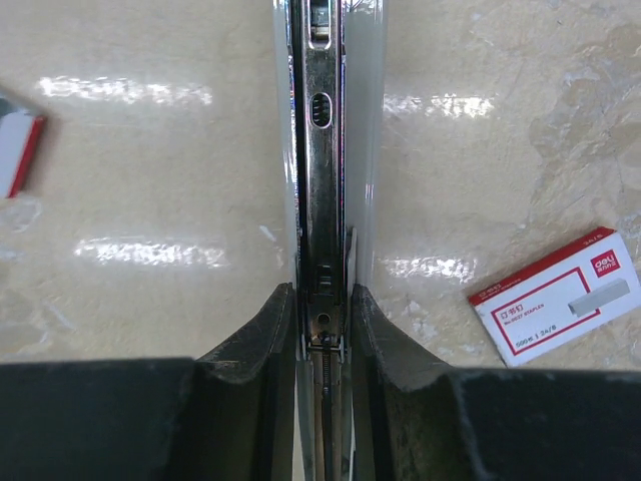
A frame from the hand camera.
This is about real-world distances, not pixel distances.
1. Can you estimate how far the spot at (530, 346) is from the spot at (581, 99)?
0.111 meters
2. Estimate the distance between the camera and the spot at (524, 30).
0.155 meters
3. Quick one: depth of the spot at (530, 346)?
0.184 meters
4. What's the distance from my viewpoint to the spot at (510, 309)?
0.179 meters
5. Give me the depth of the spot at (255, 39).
0.157 meters
